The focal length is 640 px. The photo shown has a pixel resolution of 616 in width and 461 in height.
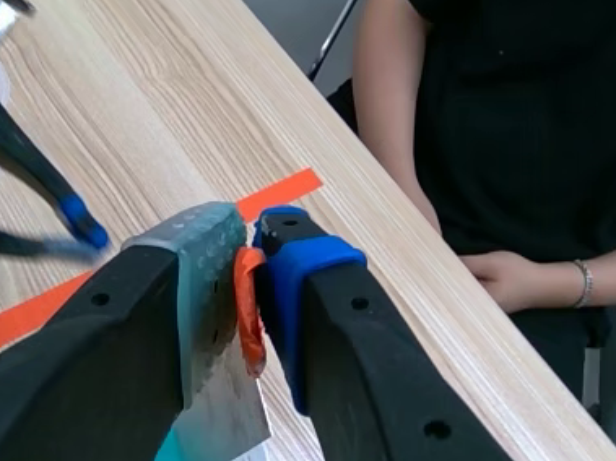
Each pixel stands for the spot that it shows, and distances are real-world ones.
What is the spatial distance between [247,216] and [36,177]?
0.784 ft

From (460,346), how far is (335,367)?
435mm

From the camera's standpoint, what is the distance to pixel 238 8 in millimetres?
606

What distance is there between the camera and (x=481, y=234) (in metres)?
0.700

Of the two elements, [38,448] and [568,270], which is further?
[568,270]

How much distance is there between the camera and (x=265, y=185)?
513 millimetres

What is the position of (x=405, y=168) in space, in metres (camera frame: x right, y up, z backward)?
(0.103, 0.067, -0.675)

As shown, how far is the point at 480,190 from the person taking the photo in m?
0.688

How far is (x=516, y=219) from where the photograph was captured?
68.8cm

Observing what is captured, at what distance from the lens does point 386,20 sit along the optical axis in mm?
719

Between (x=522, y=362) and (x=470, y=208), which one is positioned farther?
(x=470, y=208)

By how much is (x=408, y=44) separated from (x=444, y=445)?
698mm

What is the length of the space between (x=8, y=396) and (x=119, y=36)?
0.522m

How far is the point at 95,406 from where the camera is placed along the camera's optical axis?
8.0cm

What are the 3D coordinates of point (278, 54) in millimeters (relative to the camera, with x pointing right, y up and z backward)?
(-27, 165, -593)

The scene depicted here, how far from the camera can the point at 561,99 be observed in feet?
2.075

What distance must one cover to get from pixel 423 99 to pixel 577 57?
6.64 inches

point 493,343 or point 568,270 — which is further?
point 568,270

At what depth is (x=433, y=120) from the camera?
698mm

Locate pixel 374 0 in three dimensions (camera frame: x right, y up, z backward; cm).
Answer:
(7.8, 26.8, -73.4)

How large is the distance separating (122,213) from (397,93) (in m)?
0.362

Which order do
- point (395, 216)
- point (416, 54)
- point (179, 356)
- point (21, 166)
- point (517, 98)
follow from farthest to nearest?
point (416, 54) > point (517, 98) > point (395, 216) > point (21, 166) > point (179, 356)

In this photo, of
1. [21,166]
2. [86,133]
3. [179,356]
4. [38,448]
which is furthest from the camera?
[86,133]
